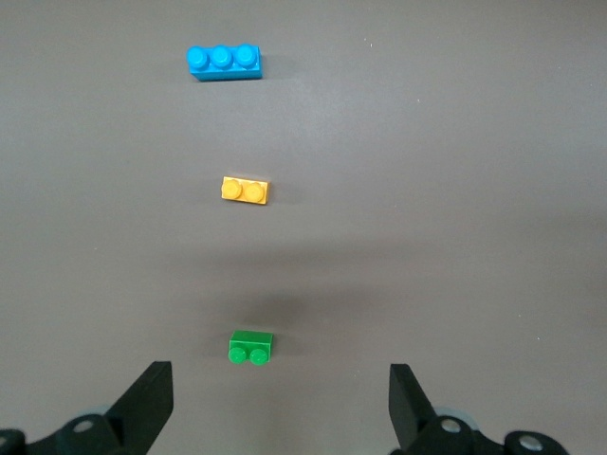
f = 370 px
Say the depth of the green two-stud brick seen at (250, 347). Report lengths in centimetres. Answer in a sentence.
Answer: Looking through the camera, the green two-stud brick seen at (250, 347) is about 55.2 centimetres away.
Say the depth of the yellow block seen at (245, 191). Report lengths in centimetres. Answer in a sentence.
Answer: Looking through the camera, the yellow block seen at (245, 191) is about 52.0 centimetres away.
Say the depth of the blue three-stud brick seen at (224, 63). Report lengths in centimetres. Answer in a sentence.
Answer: Looking through the camera, the blue three-stud brick seen at (224, 63) is about 48.1 centimetres away.
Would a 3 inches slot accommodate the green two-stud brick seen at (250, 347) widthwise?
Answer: yep
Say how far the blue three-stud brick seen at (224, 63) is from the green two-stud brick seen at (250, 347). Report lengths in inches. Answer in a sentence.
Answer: Going straight from the blue three-stud brick seen at (224, 63) to the green two-stud brick seen at (250, 347) covers 15.9 inches.
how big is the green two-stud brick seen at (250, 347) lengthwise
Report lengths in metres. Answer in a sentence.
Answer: Taking its longest dimension, the green two-stud brick seen at (250, 347) measures about 0.065 metres.
